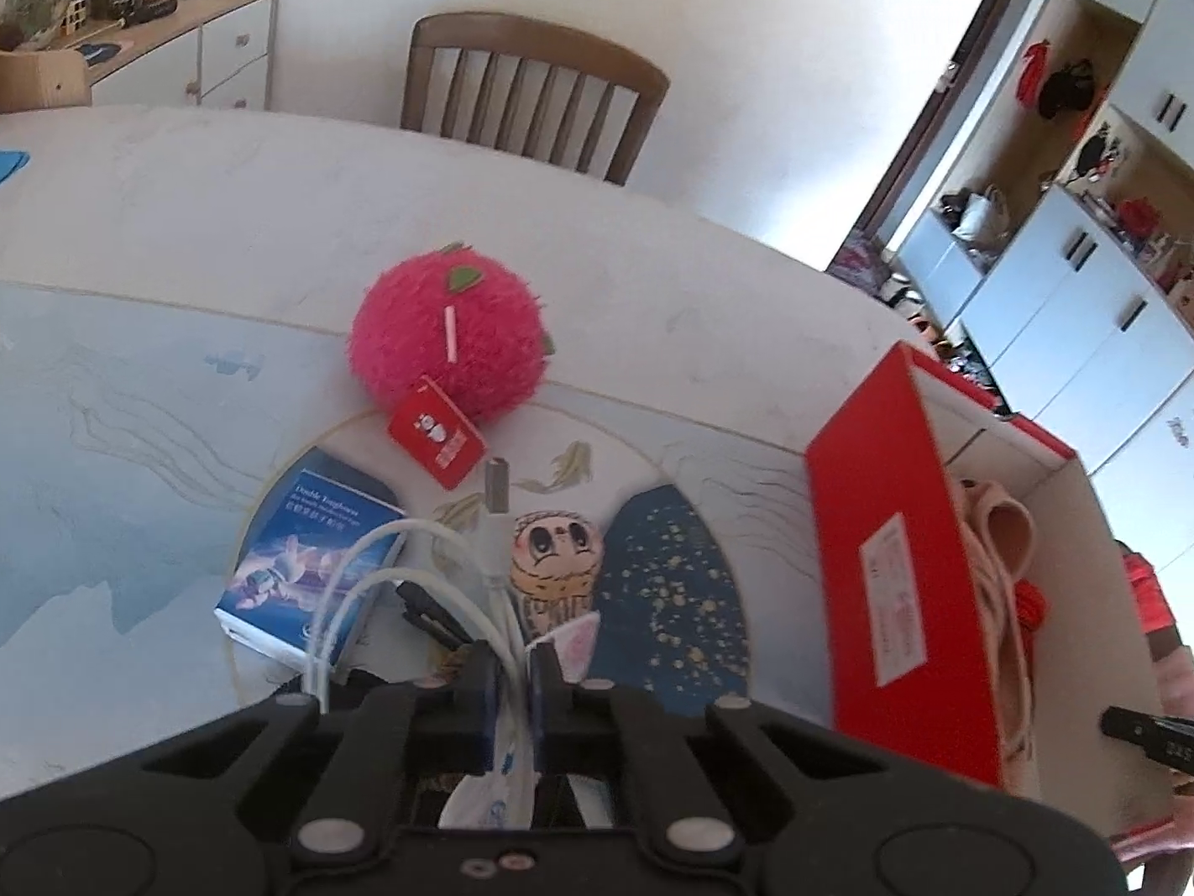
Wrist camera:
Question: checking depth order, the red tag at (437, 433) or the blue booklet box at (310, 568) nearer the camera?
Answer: The blue booklet box is the nearer one.

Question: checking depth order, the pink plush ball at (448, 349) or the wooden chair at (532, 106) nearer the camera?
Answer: The pink plush ball is the nearer one.

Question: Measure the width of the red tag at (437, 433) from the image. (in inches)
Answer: My estimate is 2 in.

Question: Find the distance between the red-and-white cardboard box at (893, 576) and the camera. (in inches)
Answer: That's 10 in.

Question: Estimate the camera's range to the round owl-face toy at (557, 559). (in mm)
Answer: 258 mm from the camera.

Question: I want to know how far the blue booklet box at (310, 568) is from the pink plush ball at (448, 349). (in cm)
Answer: They're about 11 cm apart.

